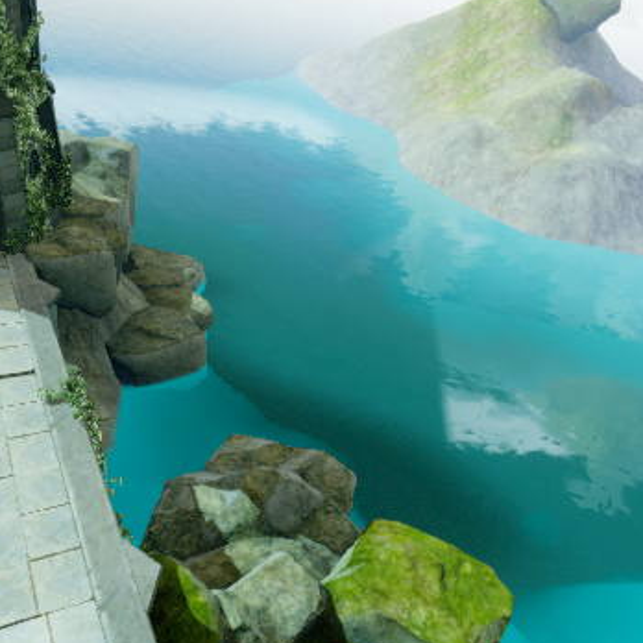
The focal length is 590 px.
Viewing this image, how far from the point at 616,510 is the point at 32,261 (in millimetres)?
29512

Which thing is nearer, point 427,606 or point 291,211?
point 427,606

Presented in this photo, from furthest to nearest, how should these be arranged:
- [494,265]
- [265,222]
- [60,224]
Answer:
[265,222] → [494,265] → [60,224]

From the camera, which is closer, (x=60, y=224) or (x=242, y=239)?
(x=60, y=224)

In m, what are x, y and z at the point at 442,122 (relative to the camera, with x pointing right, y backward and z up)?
(9.87, -52.17, 16.54)

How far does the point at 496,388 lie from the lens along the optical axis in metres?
35.2

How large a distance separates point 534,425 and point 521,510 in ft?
32.0

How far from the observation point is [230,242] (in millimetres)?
42483

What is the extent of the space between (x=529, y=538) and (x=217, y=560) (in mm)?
15931

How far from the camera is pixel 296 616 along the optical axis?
1162 cm

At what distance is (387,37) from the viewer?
69.2m

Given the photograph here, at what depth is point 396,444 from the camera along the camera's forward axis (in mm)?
30871

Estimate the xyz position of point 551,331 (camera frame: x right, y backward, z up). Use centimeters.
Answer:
(1405, -3832, -75)

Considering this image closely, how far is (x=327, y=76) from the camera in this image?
7040cm

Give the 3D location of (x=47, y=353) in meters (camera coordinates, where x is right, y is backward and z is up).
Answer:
(-6.54, -13.43, -0.78)

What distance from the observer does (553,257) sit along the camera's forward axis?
41.2 metres

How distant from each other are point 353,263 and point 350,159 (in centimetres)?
1878

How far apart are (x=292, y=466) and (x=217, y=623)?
301 inches

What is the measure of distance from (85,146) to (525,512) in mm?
24765

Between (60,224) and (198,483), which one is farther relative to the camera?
(60,224)

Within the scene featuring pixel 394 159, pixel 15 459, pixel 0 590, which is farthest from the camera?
pixel 394 159

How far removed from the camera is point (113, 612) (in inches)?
340

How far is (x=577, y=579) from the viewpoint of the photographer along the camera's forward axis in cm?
2336
